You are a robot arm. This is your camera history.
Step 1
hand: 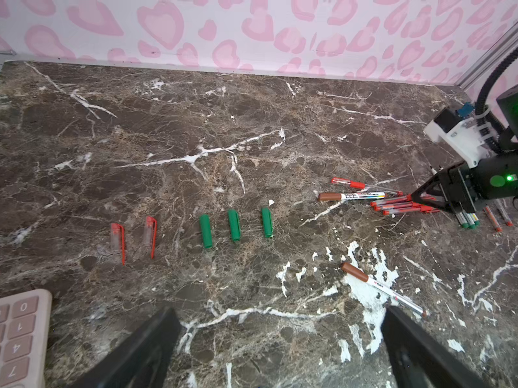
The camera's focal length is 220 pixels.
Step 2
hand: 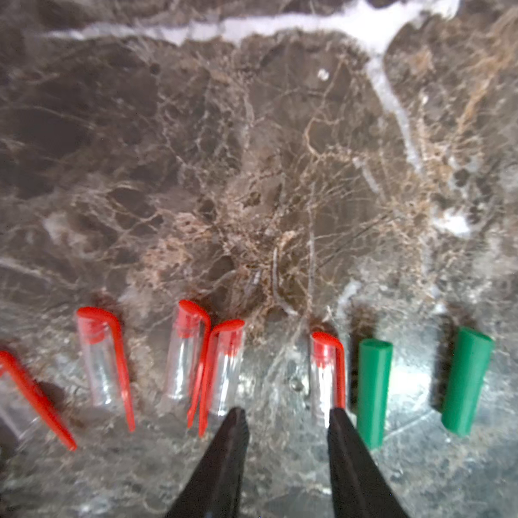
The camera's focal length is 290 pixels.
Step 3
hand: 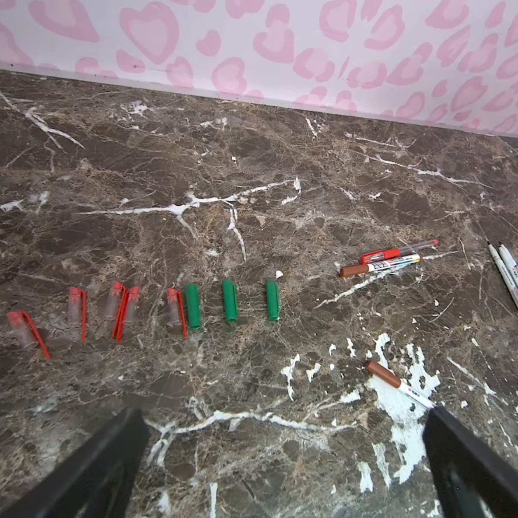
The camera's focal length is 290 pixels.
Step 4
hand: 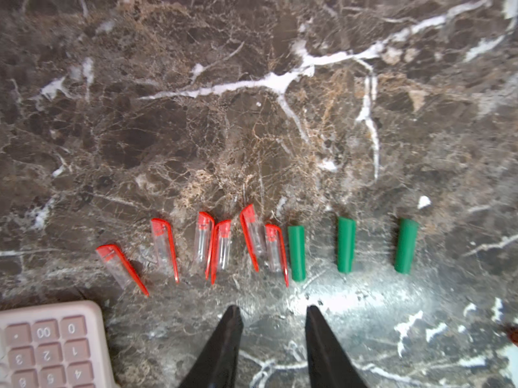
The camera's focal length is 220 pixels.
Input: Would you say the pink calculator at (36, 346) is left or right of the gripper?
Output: Left
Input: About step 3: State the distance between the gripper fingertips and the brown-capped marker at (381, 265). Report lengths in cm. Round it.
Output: 34 centimeters
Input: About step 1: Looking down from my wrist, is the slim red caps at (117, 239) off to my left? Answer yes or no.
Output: Yes
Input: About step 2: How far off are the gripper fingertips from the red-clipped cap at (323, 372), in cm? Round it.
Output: 3 centimeters
